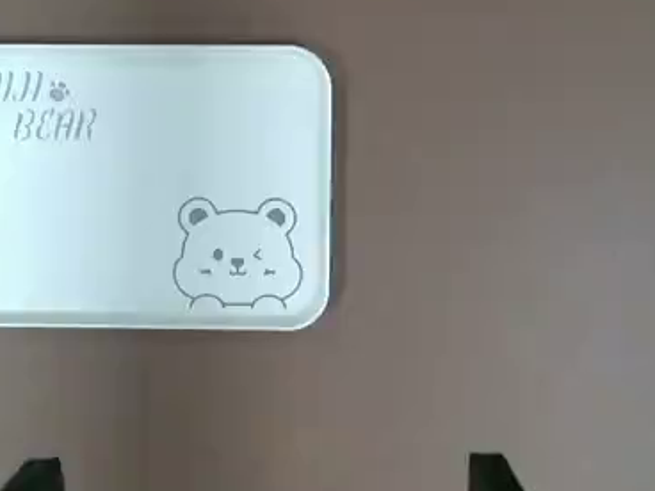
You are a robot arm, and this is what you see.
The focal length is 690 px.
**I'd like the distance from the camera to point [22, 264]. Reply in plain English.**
54.8 centimetres or so.

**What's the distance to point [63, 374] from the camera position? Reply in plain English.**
Roughly 56.6 centimetres.

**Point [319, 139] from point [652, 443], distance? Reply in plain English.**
Estimated: 37.3 centimetres.

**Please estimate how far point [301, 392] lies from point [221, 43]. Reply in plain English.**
About 28.6 centimetres.

